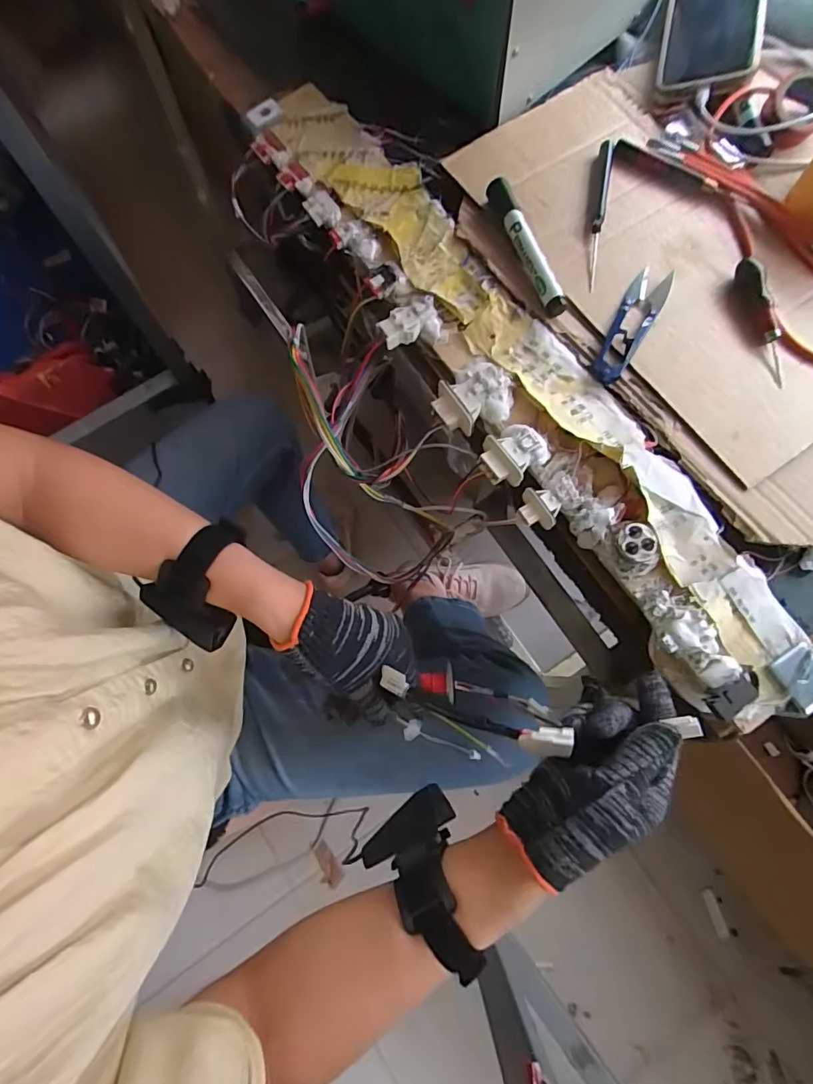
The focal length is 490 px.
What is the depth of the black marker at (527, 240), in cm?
40.6
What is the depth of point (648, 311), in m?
0.387
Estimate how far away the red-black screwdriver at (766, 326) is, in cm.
39.2
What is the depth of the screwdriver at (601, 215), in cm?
42.0
